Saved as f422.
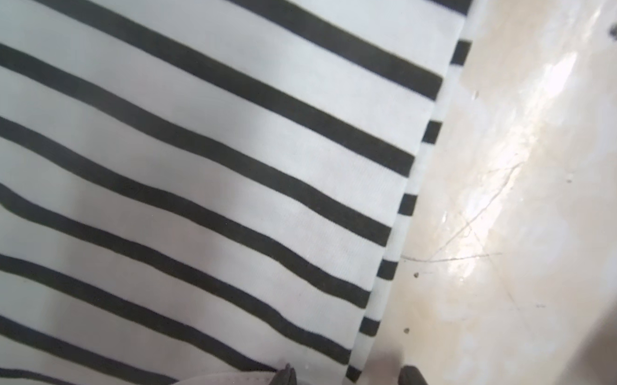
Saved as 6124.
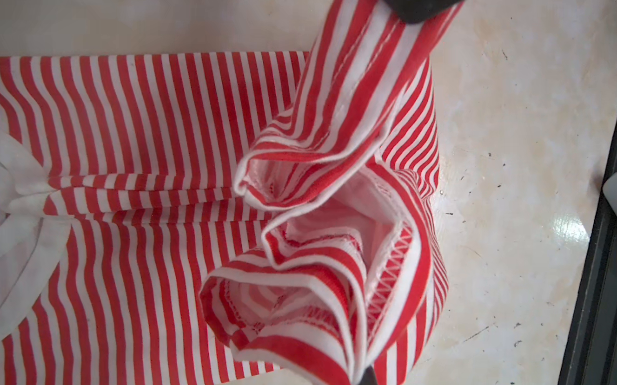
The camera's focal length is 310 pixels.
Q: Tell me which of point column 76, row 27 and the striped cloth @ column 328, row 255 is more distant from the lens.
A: point column 76, row 27
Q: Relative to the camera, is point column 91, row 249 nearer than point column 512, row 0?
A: yep
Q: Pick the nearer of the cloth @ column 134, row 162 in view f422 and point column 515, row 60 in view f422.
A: point column 515, row 60 in view f422
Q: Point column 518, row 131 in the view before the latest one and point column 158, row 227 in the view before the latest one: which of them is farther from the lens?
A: point column 158, row 227 in the view before the latest one
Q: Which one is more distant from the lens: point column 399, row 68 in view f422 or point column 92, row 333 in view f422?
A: point column 92, row 333 in view f422
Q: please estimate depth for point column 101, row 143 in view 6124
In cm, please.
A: 21.0cm
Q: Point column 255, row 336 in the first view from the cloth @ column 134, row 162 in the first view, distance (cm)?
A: 6.1cm
